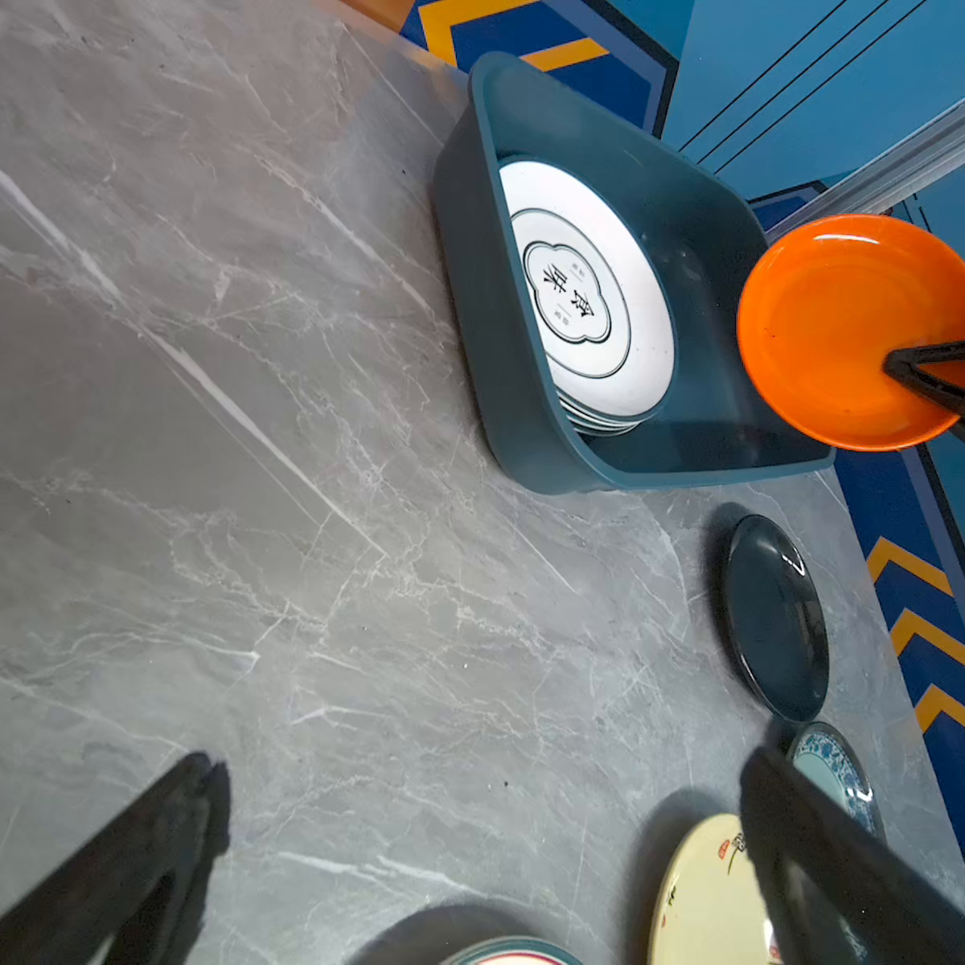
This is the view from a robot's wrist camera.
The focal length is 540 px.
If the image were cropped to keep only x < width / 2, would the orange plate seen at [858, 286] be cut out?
Yes
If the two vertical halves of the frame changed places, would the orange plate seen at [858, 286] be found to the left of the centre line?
Yes
